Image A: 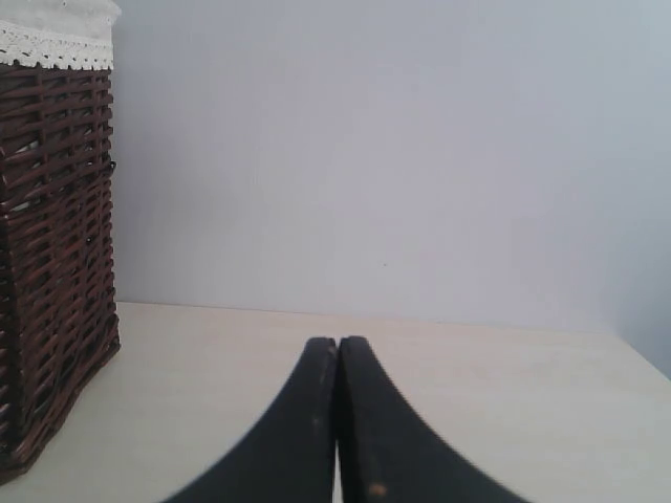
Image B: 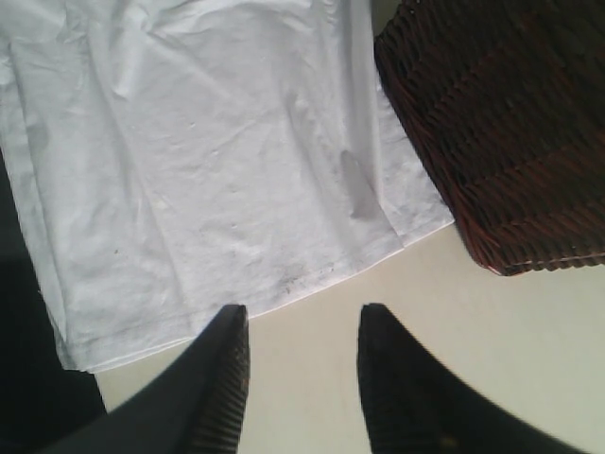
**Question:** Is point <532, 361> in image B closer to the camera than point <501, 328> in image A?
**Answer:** Yes

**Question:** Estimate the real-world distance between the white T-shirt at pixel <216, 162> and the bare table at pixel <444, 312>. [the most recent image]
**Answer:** 26.1 cm

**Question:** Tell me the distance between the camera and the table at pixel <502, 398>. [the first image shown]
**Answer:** 54.0 cm

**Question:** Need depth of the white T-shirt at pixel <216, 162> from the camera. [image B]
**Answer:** 43.9 cm

